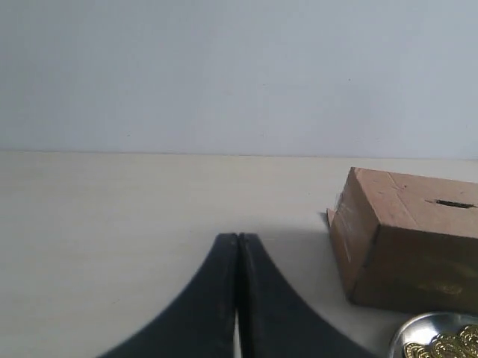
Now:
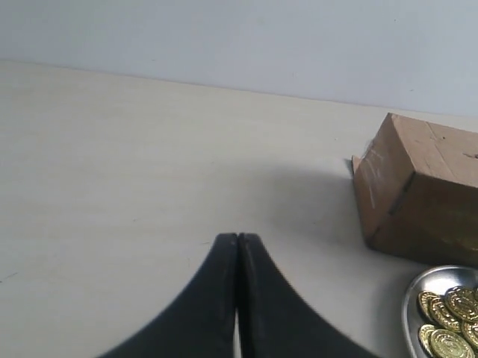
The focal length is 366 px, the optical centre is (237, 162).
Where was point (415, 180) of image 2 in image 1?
[381, 233]
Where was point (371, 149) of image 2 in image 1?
[341, 203]
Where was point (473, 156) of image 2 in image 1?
[434, 201]
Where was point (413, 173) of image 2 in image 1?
[378, 225]
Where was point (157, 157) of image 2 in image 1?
[135, 233]
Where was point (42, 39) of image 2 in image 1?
[20, 127]
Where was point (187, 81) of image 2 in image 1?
[163, 152]
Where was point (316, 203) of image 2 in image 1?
[295, 261]
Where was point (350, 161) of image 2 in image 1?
[325, 214]
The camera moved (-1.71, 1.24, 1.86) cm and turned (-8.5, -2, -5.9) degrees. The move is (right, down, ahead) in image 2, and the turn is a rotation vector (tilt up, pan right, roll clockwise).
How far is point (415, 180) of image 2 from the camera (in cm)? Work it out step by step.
Same point in image 1: (381, 233)
Lens distortion: small
Without the rotation = (381, 233) rotated by (8.5, 2, 5.9) degrees = (388, 193)
Shift in x = 388 − 415 = -27 px
Pixels from centre = 388 − 237 = 151 px
Depth = (focal length × move right − pixels from centre × move ahead) ÷ shift = (366 × (-1.71) − 151 × 1.86) ÷ (-27) = (-625.86 − 280.86) ÷ (-27) = -906.72 ÷ (-27) = 33.6 cm
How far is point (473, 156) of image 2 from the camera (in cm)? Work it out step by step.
Same point in image 1: (434, 201)
Lens distortion: small
Without the rotation = (434, 201) rotated by (8.5, 2, 5.9) degrees = (447, 168)
Shift in x = 447 − 473 = -26 px
Pixels from centre = 447 − 237 = 210 px
Depth = (focal length × move right − pixels from centre × move ahead) ÷ shift = (366 × (-1.71) − 210 × 1.86) ÷ (-26) = (-625.86 − 390.6) ÷ (-26) = -1016.46 ÷ (-26) = 39.1 cm
